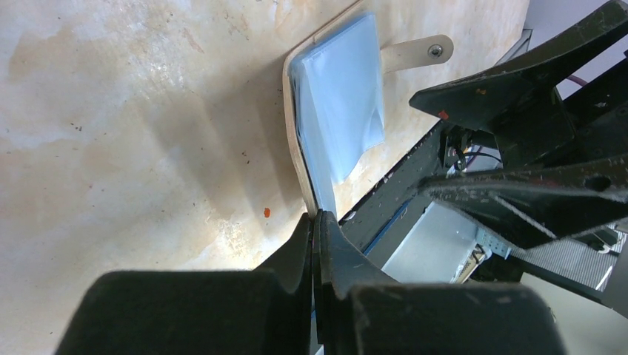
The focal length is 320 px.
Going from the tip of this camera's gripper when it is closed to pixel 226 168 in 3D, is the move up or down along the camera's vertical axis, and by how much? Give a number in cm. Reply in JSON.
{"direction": "up", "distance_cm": 2.4}

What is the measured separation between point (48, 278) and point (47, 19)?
0.089m

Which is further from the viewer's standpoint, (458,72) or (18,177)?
(458,72)

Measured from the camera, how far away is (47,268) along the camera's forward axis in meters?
0.115

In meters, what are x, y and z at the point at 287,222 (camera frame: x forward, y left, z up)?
(0.218, 0.021, -0.031)

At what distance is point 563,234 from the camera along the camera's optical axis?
0.172 metres

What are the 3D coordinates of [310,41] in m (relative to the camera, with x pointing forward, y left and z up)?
(0.179, 0.005, 0.076)

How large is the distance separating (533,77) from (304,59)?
144mm

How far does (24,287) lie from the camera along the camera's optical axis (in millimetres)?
111

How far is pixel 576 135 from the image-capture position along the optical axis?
188 mm

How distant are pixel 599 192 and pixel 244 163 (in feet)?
0.559

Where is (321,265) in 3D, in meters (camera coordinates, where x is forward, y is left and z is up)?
(0.087, -0.001, -0.024)

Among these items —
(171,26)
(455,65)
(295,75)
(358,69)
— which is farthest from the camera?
(455,65)

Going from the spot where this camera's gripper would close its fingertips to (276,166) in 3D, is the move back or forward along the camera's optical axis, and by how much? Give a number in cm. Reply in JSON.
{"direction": "forward", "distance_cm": 4.1}

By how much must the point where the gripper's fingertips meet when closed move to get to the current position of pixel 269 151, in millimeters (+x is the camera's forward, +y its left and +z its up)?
(33, 29, 34)

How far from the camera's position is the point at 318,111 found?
0.616 ft

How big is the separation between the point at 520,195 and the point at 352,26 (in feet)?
0.445

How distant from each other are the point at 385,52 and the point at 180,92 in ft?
0.520

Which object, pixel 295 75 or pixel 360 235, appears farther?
pixel 360 235

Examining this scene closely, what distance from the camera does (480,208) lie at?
18.6cm

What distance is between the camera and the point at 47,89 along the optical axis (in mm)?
99

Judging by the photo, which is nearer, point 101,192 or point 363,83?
point 101,192

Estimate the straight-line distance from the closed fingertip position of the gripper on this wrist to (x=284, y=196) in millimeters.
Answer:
62

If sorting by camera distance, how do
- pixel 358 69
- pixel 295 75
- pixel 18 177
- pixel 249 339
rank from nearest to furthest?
1. pixel 249 339
2. pixel 18 177
3. pixel 295 75
4. pixel 358 69

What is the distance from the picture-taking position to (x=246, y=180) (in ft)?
0.580

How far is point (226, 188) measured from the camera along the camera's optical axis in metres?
0.167
